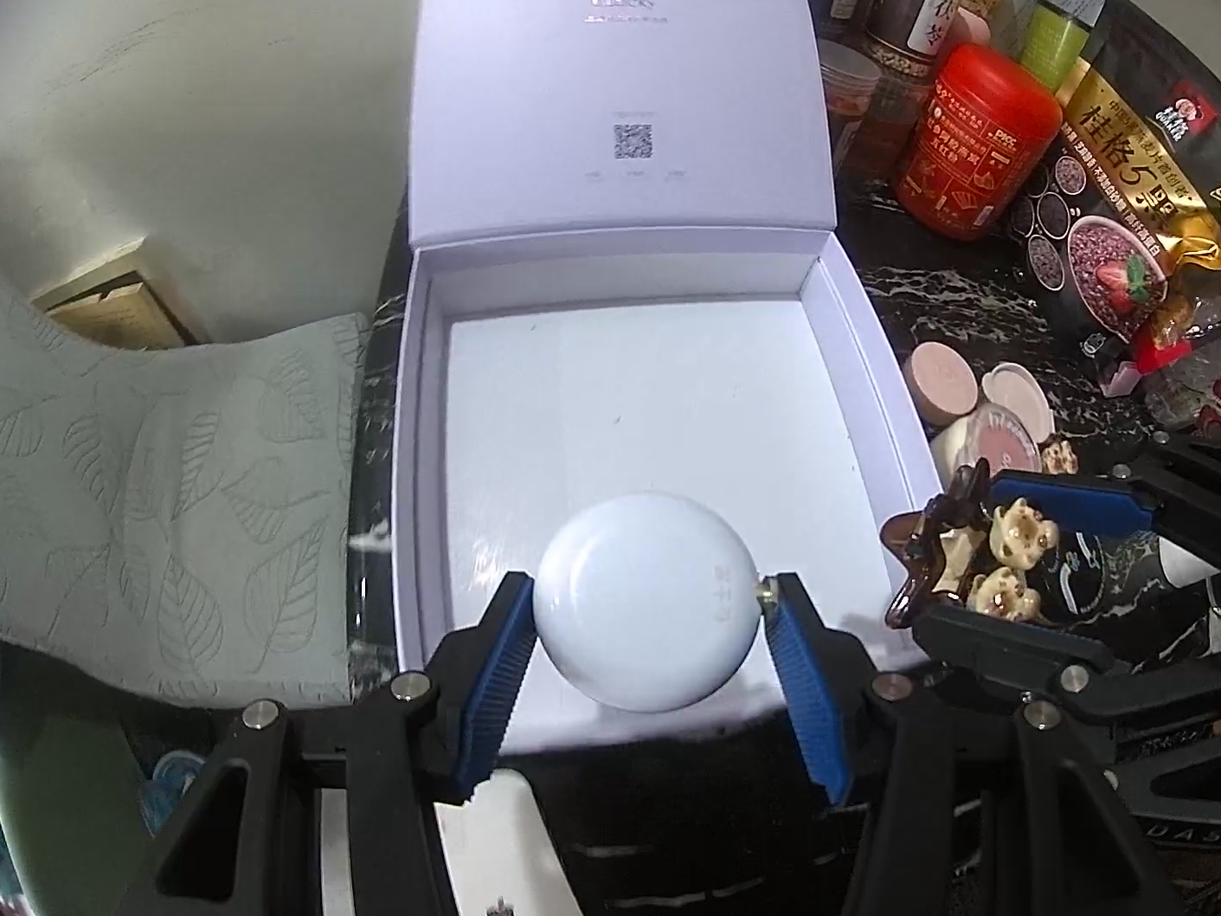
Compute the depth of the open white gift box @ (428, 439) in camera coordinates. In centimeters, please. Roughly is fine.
23 centimeters
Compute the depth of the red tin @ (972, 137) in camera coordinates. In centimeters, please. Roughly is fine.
29 centimeters
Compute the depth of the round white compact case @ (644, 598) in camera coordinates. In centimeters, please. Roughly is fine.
10 centimeters
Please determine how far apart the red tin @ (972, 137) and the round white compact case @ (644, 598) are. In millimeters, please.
386 millimeters
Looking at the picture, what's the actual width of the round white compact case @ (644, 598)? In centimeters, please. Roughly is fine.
5 centimeters
